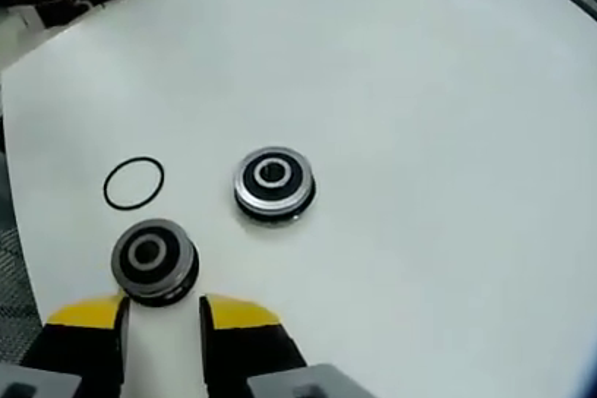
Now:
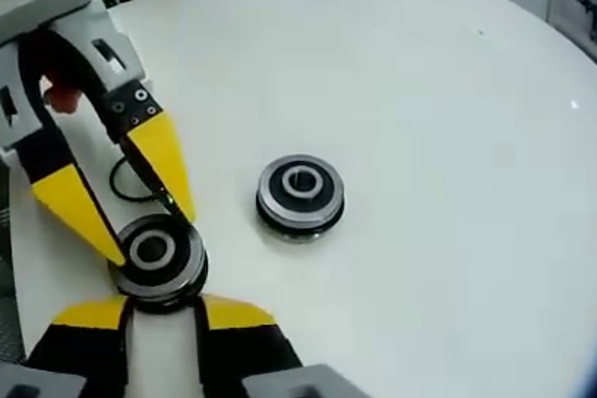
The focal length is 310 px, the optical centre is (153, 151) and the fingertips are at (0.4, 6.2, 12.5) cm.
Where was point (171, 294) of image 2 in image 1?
[166, 290]
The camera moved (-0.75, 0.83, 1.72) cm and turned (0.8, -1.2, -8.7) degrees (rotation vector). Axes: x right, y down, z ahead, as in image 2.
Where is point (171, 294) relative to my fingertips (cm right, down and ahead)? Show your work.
In image 1: (166, 290)
Lens distortion: too large to triangulate
Estimated depth ~ 11.1 cm
Right of the camera ~ 0.7 cm
Down from the camera ~ 5.5 cm
Offset = (right, down, depth) - fingertips = (0.7, 5.5, 11.1) - (0.4, 6.2, 12.5) = (0.3, -0.7, -1.4) cm
Would the fingertips close on that exact spot? yes
